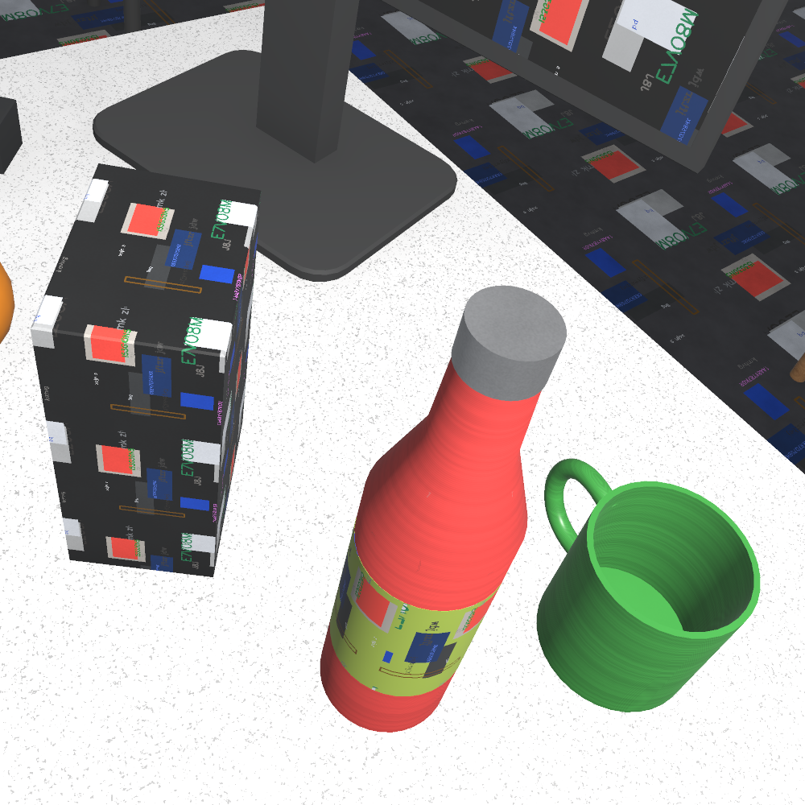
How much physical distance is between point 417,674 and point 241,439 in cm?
18.6

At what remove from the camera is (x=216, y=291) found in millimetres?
356

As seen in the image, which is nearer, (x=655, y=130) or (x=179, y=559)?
(x=179, y=559)

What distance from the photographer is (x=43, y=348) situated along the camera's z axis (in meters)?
0.34

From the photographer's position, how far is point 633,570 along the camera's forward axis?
49.3 cm

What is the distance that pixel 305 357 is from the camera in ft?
1.83

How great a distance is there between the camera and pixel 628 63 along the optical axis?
47.3cm

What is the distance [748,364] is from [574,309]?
1108 mm

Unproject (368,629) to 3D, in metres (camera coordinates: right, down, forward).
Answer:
(-0.013, 0.087, 0.362)

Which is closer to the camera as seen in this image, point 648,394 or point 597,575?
point 597,575

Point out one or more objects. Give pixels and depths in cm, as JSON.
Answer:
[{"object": "bottle", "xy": [440, 519], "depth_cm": 30.7}, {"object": "monitor", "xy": [383, 175], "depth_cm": 66.9}]

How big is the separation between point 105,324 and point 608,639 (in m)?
0.25

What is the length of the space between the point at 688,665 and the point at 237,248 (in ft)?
0.86

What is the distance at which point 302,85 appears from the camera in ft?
2.06

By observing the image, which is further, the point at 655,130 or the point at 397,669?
the point at 655,130

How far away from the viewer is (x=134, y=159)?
2.078ft

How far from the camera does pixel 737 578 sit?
1.418 feet

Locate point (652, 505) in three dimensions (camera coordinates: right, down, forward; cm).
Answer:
(11.9, 4.9, 45.2)
